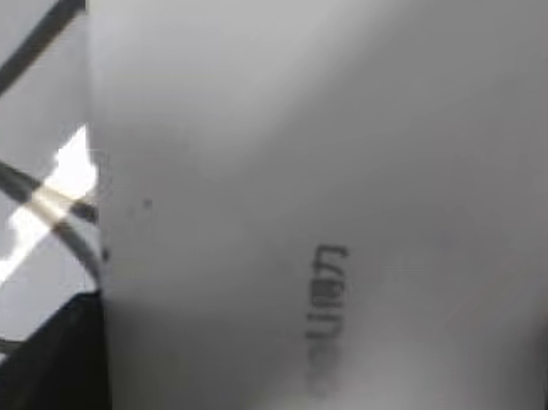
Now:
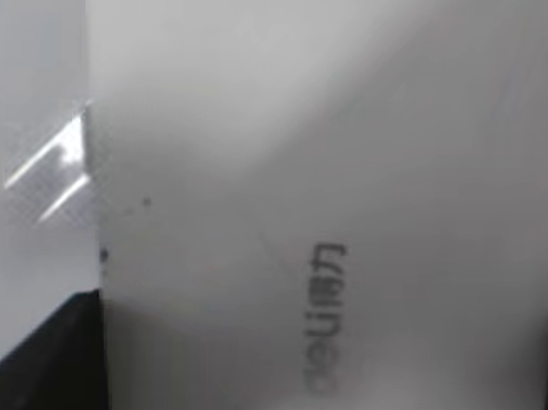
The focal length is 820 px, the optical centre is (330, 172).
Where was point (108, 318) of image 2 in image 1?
on the gripper
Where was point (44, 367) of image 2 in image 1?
on the gripper
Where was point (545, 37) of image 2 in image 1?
out of view
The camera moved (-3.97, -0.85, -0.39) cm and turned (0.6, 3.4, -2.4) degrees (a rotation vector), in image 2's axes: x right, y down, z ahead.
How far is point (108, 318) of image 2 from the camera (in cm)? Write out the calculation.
In image 1: it moves with the camera, so can't triangulate
Estimated depth ≈ 11.0 cm
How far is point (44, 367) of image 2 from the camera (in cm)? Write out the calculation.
In image 1: it moves with the camera, so can't triangulate
Estimated depth ≈ 9.4 cm
